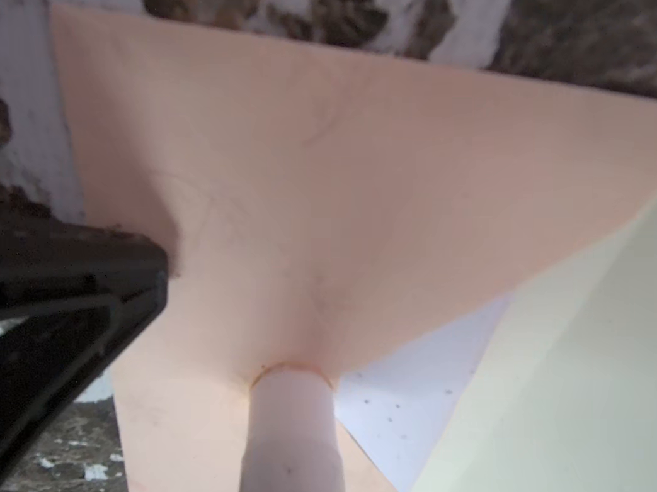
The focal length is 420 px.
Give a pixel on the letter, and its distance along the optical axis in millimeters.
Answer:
(412, 399), 116 millimeters

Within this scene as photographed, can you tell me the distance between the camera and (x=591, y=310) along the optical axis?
0.101m

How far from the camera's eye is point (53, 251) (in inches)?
2.45

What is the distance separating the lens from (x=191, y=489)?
0.139m

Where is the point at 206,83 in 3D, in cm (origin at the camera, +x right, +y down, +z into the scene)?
(-2.1, -2.6, 7.2)

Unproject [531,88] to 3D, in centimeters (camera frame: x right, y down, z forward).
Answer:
(3.4, -2.5, 7.8)

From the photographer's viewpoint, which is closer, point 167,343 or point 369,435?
point 167,343

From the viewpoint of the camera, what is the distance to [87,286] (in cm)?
7.0

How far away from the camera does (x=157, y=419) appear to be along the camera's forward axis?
11.9 cm

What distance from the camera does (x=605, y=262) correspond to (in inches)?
3.73

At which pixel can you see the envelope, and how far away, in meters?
(276,170), 0.081 meters

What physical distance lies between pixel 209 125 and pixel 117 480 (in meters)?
0.127

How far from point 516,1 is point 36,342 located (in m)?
0.098

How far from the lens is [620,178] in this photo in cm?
8.7

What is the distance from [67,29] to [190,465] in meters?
0.120

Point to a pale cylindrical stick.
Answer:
(291, 445)

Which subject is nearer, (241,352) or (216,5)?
(216,5)

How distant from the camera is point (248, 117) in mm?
76

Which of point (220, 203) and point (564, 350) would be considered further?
point (564, 350)
